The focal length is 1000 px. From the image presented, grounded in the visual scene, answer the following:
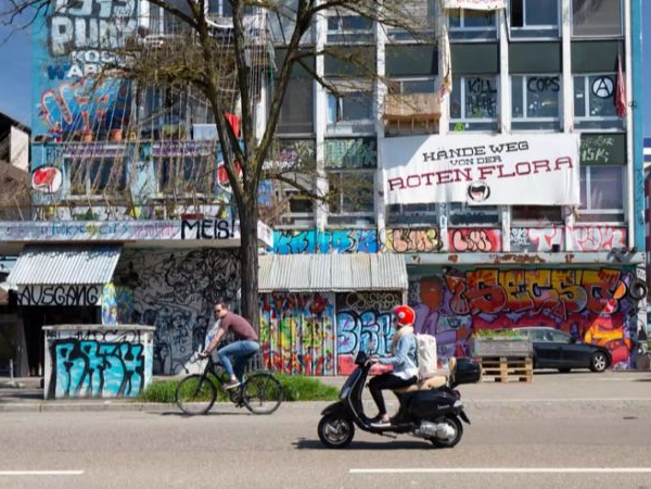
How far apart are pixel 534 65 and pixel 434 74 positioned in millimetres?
3065

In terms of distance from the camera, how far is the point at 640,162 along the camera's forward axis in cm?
2987

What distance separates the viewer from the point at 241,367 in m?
15.0

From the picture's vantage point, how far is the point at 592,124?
1185 inches

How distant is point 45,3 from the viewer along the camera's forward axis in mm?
17284

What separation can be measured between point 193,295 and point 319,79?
1051cm

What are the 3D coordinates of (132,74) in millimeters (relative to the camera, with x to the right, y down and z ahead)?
(-3425, -3023, 17889)

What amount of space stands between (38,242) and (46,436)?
13.7 meters

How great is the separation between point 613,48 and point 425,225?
7.92 metres

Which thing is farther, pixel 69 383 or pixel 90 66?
pixel 90 66

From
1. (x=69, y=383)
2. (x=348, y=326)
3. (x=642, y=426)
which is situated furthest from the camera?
(x=348, y=326)

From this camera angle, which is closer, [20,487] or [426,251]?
[20,487]

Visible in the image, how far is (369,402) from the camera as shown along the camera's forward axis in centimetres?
1616

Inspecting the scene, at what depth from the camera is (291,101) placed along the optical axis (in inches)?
1212

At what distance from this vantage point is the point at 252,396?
1485 centimetres

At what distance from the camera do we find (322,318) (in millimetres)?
27787

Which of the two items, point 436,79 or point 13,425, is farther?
point 436,79

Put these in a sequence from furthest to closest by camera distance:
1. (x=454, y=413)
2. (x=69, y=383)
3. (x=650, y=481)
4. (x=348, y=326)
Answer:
(x=348, y=326), (x=69, y=383), (x=454, y=413), (x=650, y=481)

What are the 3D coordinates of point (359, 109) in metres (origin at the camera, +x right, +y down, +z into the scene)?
(1.06, -4.17, 30.73)

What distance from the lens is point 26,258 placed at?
2499 cm

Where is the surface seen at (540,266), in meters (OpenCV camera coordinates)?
(6.37, 0.66, 29.30)

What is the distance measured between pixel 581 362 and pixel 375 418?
57.9 ft

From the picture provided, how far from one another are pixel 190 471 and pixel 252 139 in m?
9.84
